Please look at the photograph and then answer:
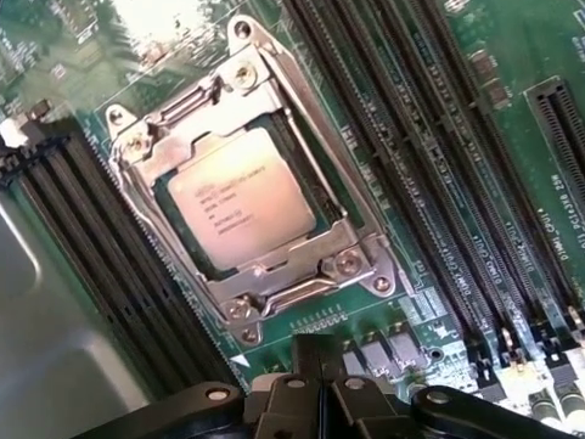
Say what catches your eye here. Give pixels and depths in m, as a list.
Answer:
- cpu (240, 212): 0.162 m
- motherboard socket (254, 324): 0.184 m

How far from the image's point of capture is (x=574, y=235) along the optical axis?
146 millimetres

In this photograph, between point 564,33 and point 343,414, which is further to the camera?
point 564,33

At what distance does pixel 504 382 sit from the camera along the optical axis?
15.1cm

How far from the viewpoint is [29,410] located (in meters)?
0.168

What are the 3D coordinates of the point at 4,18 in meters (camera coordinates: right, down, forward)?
(-0.106, -0.074, 0.170)

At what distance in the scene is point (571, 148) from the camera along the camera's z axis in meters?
0.130

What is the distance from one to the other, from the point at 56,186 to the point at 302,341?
4.42 inches

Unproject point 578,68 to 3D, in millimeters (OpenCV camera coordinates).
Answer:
(79, -42, 133)

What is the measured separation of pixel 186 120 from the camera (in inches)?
6.23

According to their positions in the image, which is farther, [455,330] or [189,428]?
[455,330]

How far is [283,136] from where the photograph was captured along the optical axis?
0.153m

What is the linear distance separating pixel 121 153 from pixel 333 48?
8.5 cm

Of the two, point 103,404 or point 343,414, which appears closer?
point 343,414

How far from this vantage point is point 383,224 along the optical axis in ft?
0.516

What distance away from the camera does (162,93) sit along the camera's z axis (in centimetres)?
16.4

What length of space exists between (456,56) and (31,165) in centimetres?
15.6

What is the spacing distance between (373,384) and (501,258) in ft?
0.212
